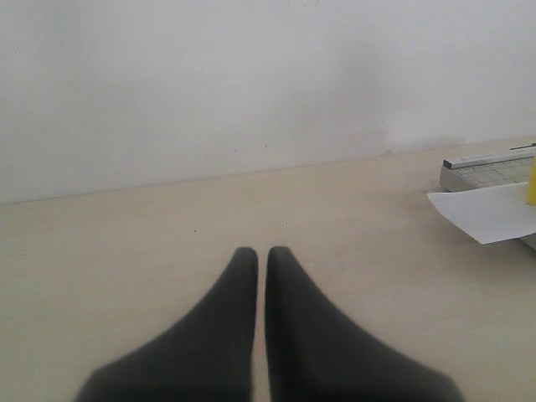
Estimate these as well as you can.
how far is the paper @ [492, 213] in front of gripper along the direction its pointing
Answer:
Roughly 32.7 centimeters
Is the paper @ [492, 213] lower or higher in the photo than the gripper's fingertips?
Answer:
Higher
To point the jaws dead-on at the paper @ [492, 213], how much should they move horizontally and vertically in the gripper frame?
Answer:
27.4 centimeters to the right; 13.1 centimeters down
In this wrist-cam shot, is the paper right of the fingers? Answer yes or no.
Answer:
Yes
